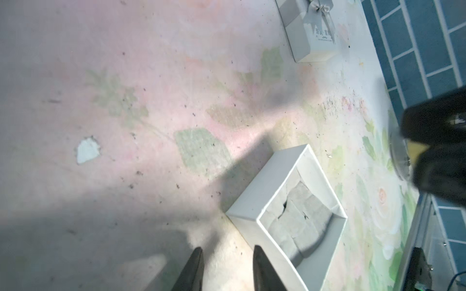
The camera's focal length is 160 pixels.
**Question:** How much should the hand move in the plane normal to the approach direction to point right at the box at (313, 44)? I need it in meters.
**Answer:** It's 0.090 meters to the right and 0.109 meters up.

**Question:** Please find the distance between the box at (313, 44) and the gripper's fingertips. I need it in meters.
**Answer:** 0.199 meters, roughly.

